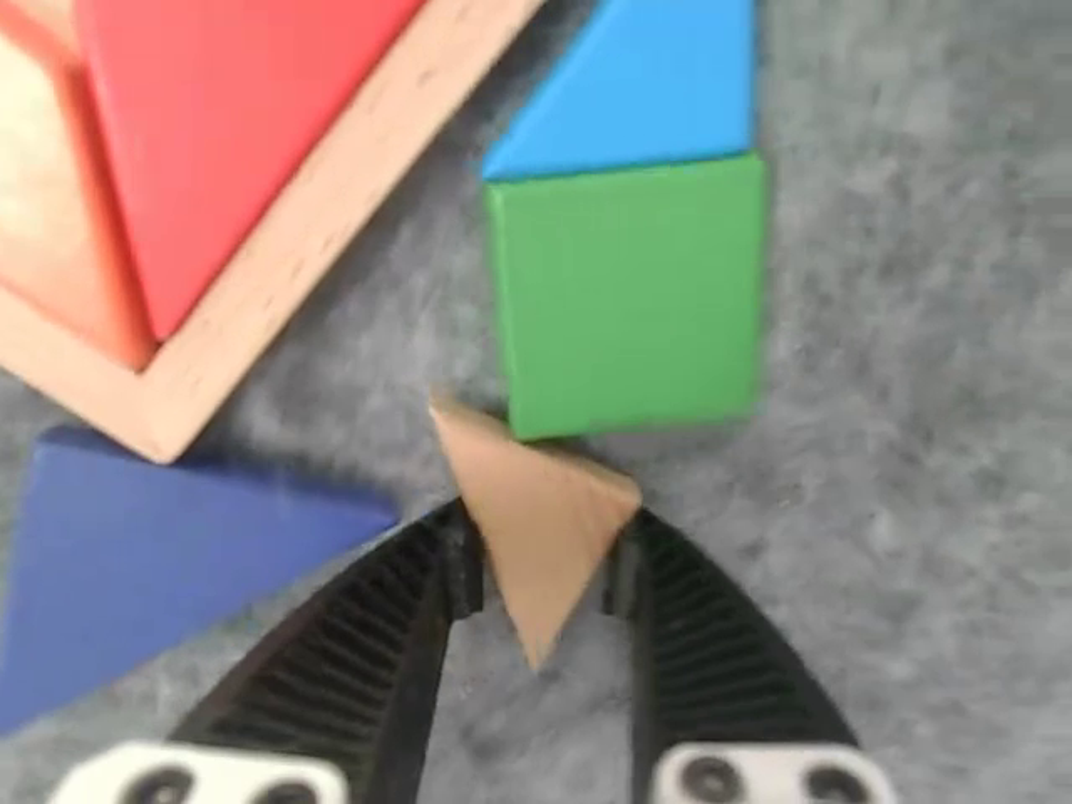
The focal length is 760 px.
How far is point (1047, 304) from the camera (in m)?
0.121
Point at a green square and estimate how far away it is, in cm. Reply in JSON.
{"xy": [628, 293], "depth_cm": 11.1}
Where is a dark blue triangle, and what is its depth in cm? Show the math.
Position in the image: (151, 536)
Edge pixels: (101, 436), (203, 628)
Span in pixels = √((203 − 101)² + (628 − 436)²) = 217 px
Real span ≈ 3.4 cm
Depth = focal length × real span ÷ span in pixels = 760 × 3.4 ÷ 217 = 11.9 cm
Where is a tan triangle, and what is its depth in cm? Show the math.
Position in the image: (536, 505)
Edge pixels: (481, 535), (625, 476)
Span in pixels = √((625 − 481)² + (535 − 476)²) = 156 px
Real span ≈ 2.6 cm
Depth = focal length × real span ÷ span in pixels = 760 × 2.6 ÷ 156 = 12.7 cm
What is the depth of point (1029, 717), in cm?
15.2
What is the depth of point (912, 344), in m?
0.121
